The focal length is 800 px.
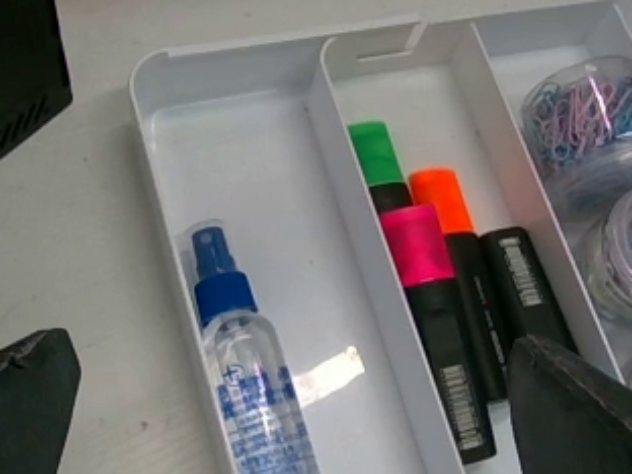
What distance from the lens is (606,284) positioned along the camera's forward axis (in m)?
0.337

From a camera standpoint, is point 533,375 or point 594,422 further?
point 533,375

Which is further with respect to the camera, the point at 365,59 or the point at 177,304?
the point at 365,59

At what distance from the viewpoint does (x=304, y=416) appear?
321 mm

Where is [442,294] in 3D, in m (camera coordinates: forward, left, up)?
(0.320, -0.051, -0.023)

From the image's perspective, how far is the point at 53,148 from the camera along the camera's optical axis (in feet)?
1.152

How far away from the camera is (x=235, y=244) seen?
0.345 metres

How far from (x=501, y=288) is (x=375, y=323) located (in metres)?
0.057

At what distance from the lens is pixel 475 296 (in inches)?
13.15

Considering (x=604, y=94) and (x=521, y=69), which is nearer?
(x=604, y=94)

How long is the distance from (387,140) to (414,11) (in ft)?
0.318

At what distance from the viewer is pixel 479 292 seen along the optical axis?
33.7 cm

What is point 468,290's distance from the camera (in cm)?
33.4

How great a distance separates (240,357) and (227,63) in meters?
0.129

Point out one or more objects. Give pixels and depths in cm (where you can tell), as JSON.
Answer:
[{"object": "spray bottle", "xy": [256, 418], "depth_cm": 29.2}, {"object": "tray", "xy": [173, 177]}]

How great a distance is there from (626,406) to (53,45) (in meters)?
0.279

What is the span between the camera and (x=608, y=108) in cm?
34.1

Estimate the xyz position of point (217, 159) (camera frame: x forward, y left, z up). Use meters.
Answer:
(0.361, 0.044, 0.035)
